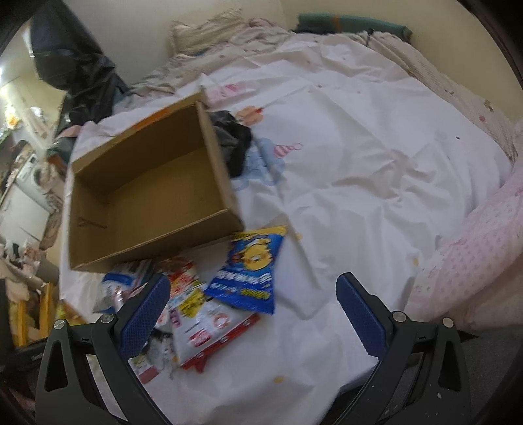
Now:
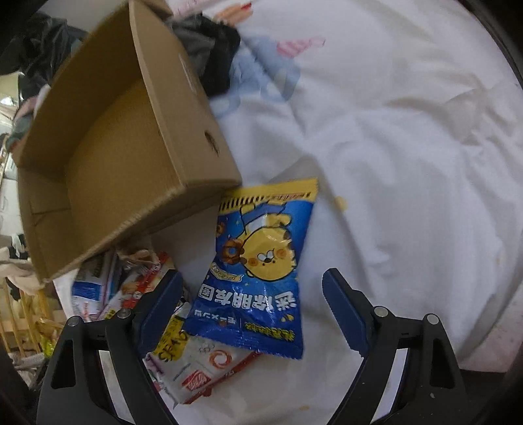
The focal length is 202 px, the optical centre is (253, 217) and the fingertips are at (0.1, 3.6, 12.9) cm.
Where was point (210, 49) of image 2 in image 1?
[234, 145]
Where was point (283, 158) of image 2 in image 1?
[269, 215]
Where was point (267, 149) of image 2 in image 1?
[261, 211]
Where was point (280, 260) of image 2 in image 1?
[263, 259]
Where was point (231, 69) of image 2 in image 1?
[244, 160]
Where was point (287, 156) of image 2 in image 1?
[271, 214]
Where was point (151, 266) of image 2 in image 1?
[181, 266]
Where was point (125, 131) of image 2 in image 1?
[173, 184]
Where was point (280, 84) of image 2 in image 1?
[272, 174]
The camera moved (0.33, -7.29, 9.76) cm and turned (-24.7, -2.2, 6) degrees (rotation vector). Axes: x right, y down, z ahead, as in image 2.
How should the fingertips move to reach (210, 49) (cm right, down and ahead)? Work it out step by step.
Match in image 1: (234, 145)
Lens distortion: too large to triangulate
Estimated depth ≈ 13.9 cm
Right of the camera ≈ -4.2 cm
Down from the camera ≈ -16.1 cm
Offset = (right, down, depth) − fingertips = (-4.2, -16.1, 13.9) − (0.1, 3.6, 12.9) = (-4.3, -19.7, 1.0) cm
Is that point where the fingertips would close? no
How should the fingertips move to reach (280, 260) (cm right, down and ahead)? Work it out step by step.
Match in image 1: (263, 259)
Lens distortion: small
Without the rotation = (263, 259) rotated by (24.7, 2.2, -6) degrees = (271, 169)
Parallax in y = 169 − 260 = -91 px
Pixels from centre = 169 − 217 = -48 px
Depth = (focal length × move down − pixels from centre × move ahead) / parallax = (202 × (-7.29) − (-48) × 9.76) / (-91) = (-1472.58 − (-468.48)) / (-91) = -1004.1 / (-91) = 11.0 cm
Right of the camera = (x − centre x) × depth / focal length = (280 − 253) × 11.0 / 202 = 1.5 cm
Down from the camera = (y − centre y) × depth / focal length = (260 − 217) × 11.0 / 202 = 2.3 cm
Offset = (right, down, depth) − fingertips = (1.5, 2.3, 11.0) − (0.1, 3.6, 12.9) = (1.4, -1.3, -1.9) cm
Is that point where the fingertips would close? maybe
